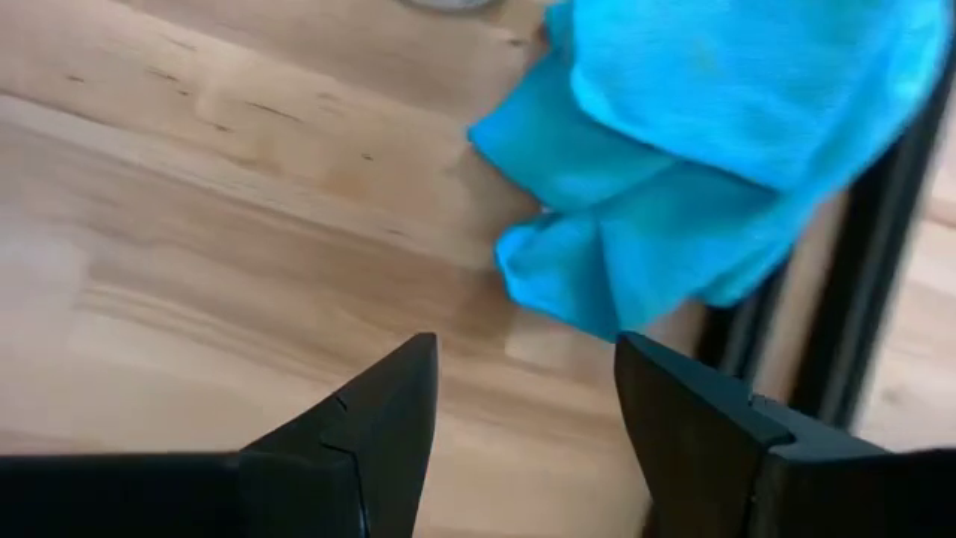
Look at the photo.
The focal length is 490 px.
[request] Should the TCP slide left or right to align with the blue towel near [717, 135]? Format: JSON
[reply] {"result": "right"}
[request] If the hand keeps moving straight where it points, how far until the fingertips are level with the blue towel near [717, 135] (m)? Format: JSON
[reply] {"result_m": 0.087}
